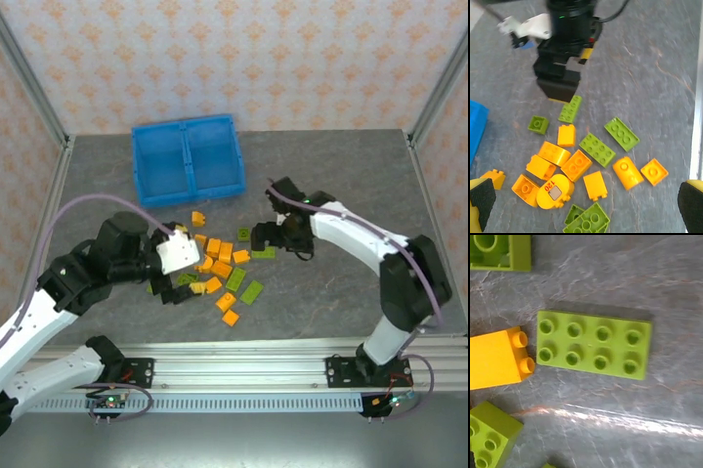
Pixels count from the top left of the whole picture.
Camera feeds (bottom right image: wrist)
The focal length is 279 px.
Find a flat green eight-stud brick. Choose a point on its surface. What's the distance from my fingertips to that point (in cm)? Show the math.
Where the fingertips would meet: at (612, 459), depth ≈ 9.3 cm
Flat green eight-stud brick: at (594, 344), depth ≈ 15.2 cm
Forward = object depth - fingertip depth = 15.2 - 9.3 = 5.9 cm
Right of the fingertips ≈ -0.9 cm
Down from the fingertips ≈ -4.1 cm
Total distance = sqrt(forward^2 + right^2 + down^2) = sqrt(5.9^2 + (-0.9)^2 + (-4.1)^2) = 7.2 cm
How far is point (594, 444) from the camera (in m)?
0.180
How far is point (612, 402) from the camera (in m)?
0.170
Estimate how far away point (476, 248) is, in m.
0.147
